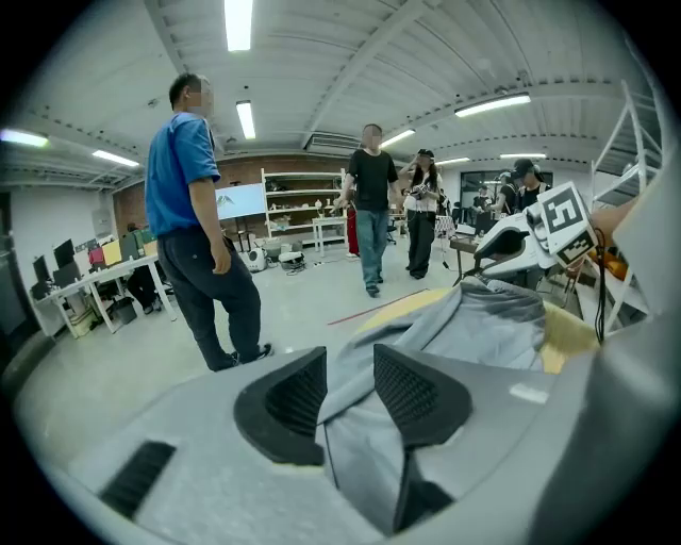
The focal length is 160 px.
Q: Estimate the distance between the camera and the pants @ column 479, row 331.
A: Around 0.21 m.
Q: Estimate the distance between the camera and the point at column 227, row 180.
A: Around 3.25 m.
Q: Estimate the distance between the camera and the point at column 371, row 340.
A: Around 0.23 m.
Q: Estimate the distance between the camera and the point at column 229, row 232.
A: Around 3.58 m.
Q: Estimate the distance between the camera and the point at column 467, row 349.
A: Around 0.18 m.
Q: Estimate the distance between the camera and the point at column 386, row 296.
A: Around 1.77 m.
